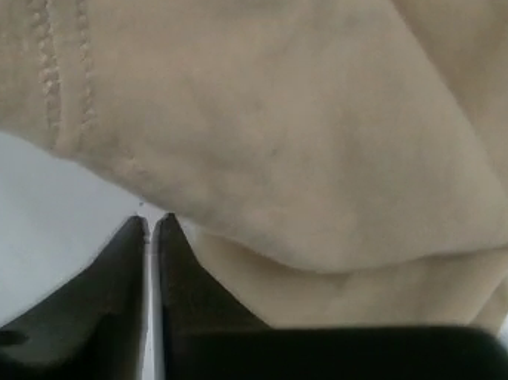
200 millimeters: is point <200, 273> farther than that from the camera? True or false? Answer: False.
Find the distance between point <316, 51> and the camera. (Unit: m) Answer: 0.127 meters.
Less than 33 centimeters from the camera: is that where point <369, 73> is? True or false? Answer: True.
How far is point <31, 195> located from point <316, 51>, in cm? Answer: 19.6 centimeters.
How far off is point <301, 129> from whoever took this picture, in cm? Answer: 13.1 centimeters.
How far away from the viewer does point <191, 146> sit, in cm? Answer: 11.2 centimeters.
